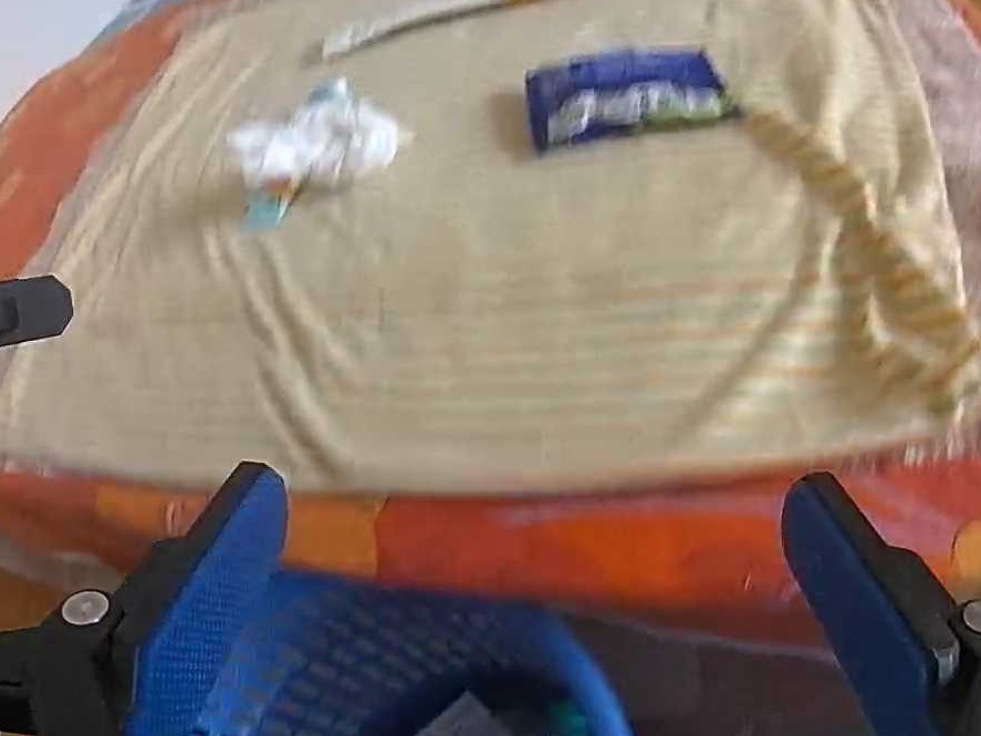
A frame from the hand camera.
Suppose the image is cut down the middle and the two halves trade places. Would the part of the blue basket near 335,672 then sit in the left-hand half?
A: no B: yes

A

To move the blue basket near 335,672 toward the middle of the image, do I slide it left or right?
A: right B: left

A

